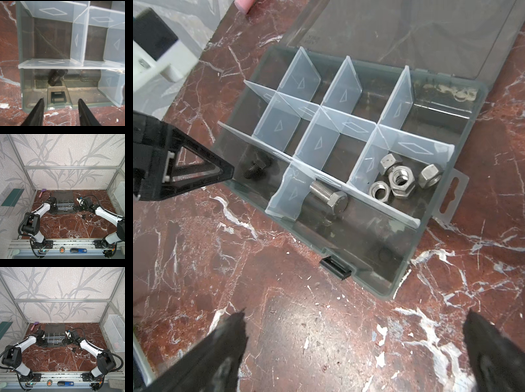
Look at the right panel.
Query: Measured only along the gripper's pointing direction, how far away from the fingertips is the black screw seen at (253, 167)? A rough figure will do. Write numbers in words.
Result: ten inches
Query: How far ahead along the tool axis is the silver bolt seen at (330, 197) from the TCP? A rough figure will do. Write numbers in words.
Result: seven inches
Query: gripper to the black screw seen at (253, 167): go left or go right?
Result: left
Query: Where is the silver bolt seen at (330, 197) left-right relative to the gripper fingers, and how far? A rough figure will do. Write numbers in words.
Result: one inch to the left
